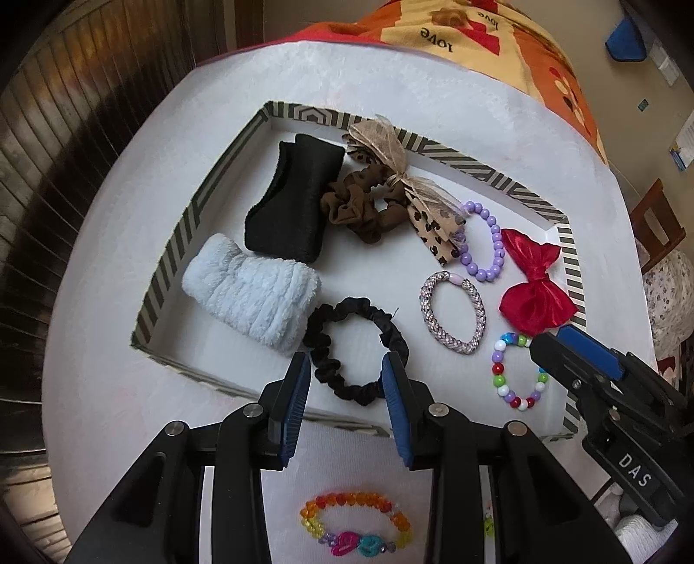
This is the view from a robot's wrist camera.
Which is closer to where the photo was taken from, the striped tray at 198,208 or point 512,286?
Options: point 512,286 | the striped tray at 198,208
the striped tray at 198,208
